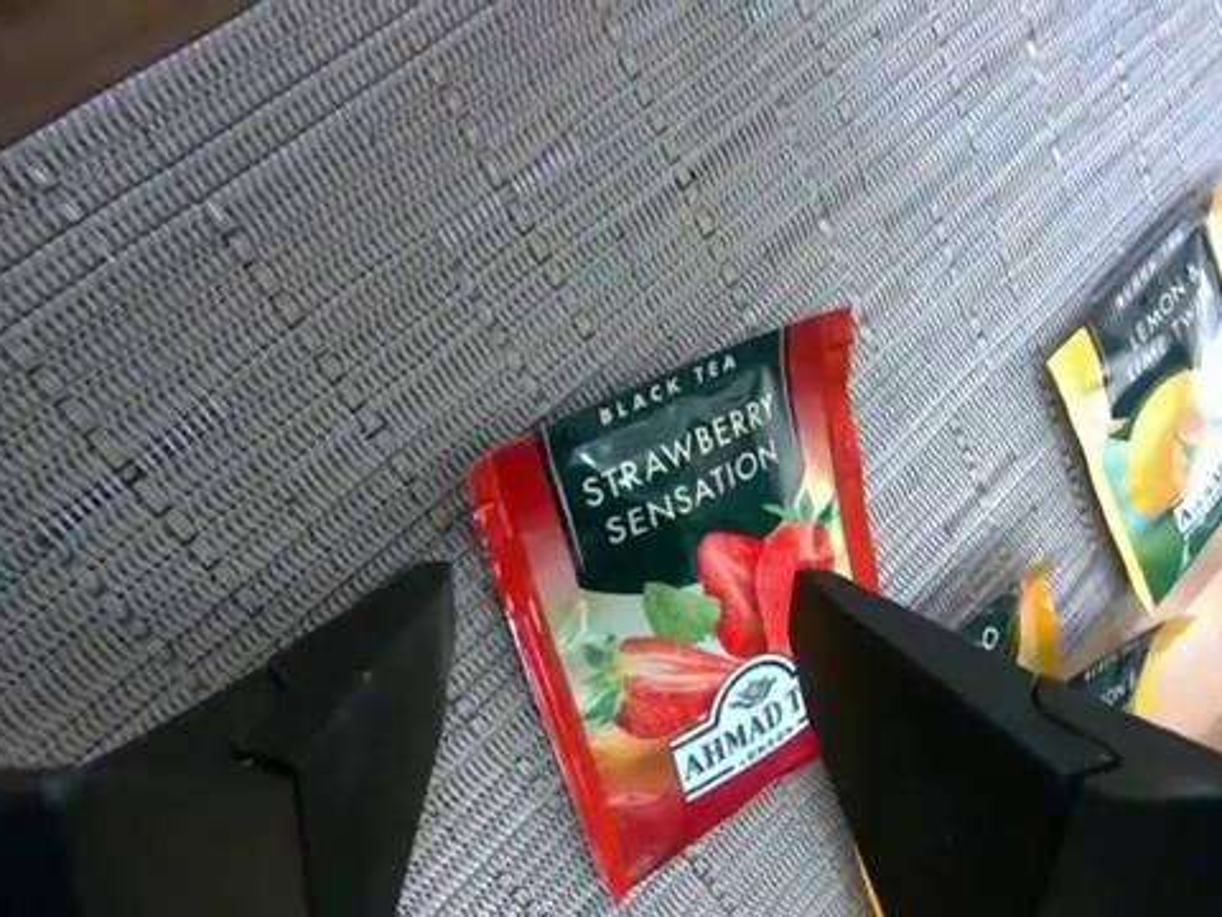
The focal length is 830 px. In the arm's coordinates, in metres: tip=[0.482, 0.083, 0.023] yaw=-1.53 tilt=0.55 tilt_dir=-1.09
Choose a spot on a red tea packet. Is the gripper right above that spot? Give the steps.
Red tea packet: pixel (683, 599)
Where the gripper would land: (604, 594)
Gap right in the image ~ 0.013 m
Gap up in the image ~ -0.003 m
Image right, in the arm's axes = (cos(yaw), sin(yaw)) = (cos(-1.53), sin(-1.53)) = (0.041, -0.999)
Image up, in the arm's axes = (-sin(yaw), cos(yaw)) = (0.999, 0.041)
Move = gap right * image right + gap up * image up = 0.013 * (0.041, -0.999) + (-0.003) * (0.999, 0.041) = (-0.002, -0.013) m
New position = tip + move = (0.482, 0.083) + (-0.002, -0.013) = (0.480, 0.070) m
Distance to move = sqrt((-0.002)**2 + (-0.013)**2) = 0.013 m
Lined up (within 0.02 m)? 0.013 < 0.02, so yes
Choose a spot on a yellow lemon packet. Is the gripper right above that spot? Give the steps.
Yellow lemon packet: pixel (1167, 383)
Where the gripper would land: (604, 594)
Gap right in the image ~ 0.135 m
Gap up in the image ~ 0.028 m
Image right, in the arm's axes = (cos(yaw), sin(yaw)) = (cos(-1.53), sin(-1.53)) = (0.041, -0.999)
Image up, in the arm's axes = (-sin(yaw), cos(yaw)) = (0.999, 0.041)
Move = gap right * image right + gap up * image up = 0.135 * (0.041, -0.999) + 0.028 * (0.999, 0.041) = (0.034, -0.134) m
New position = tip + move = (0.482, 0.083) + (0.034, -0.134) = (0.516, -0.051) m
Distance to move = sqrt(0.034**2 + (-0.134)**2) = 0.138 m
Lined up (within 0.02 m)? 0.138 >= 0.02, so no
